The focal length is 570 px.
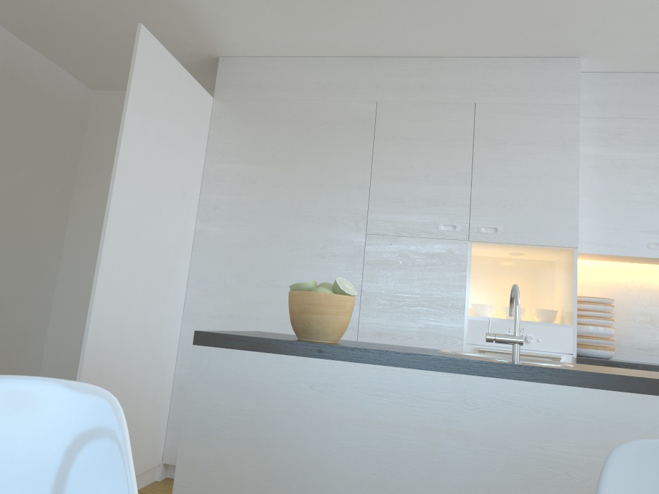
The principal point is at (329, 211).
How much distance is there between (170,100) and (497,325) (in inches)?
88.1

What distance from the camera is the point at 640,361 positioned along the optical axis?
3546mm

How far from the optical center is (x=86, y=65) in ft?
13.9

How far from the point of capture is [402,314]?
329cm

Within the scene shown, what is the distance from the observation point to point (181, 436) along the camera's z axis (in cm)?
157

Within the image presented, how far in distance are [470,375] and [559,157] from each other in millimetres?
2211

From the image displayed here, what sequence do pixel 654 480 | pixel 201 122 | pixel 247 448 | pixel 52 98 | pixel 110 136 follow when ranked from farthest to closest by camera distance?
pixel 110 136 > pixel 52 98 > pixel 201 122 > pixel 247 448 > pixel 654 480

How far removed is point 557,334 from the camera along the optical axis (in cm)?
314

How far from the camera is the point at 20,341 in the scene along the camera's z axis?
13.4ft

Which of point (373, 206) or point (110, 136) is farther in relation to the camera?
point (110, 136)

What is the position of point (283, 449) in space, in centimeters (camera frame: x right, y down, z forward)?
(-12, 63, 152)

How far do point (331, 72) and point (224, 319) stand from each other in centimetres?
171

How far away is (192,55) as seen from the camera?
3895 millimetres

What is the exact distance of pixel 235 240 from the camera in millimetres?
3574

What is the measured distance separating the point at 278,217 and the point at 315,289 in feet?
6.19

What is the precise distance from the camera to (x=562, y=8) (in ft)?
9.63

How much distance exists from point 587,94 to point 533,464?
2.78m

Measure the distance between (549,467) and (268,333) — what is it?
100 cm

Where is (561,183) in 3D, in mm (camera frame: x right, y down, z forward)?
(1336, -158, 3280)

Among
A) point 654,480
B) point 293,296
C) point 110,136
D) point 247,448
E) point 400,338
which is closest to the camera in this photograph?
point 654,480

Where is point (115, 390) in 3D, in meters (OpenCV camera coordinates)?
(-1.07, 0.90, 2.84)

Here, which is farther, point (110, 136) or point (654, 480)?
point (110, 136)

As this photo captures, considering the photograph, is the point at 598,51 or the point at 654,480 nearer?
the point at 654,480
